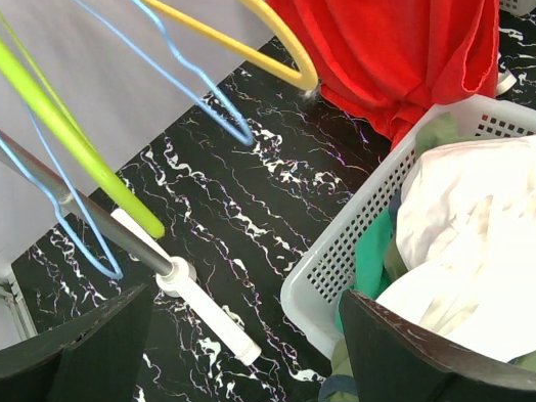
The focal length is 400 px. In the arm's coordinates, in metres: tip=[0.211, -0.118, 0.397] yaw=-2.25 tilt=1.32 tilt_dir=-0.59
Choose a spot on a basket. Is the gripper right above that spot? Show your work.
Basket: at (324, 273)
Spot straight below the gripper: (351, 391)
Error right in the image ≈ -0.013 m
Error up in the image ≈ 0.129 m
Image right, in the arm's axes = (cos(yaw), sin(yaw)) = (cos(-2.25), sin(-2.25)) = (-0.628, -0.778)
Image up, in the arm's axes = (-sin(yaw), cos(yaw)) = (0.778, -0.628)
Move = error right × image right + error up × image up = -0.013 × (-0.628, -0.778) + 0.129 × (0.778, -0.628) = (0.109, -0.071) m
New position = tip + move = (0.211, -0.118) + (0.109, -0.071) = (0.320, -0.189) m
Distance to move = √(0.109² + (-0.071)²) = 0.130 m
Lined up (within 0.02 m)? 0.130 ≥ 0.02, so no
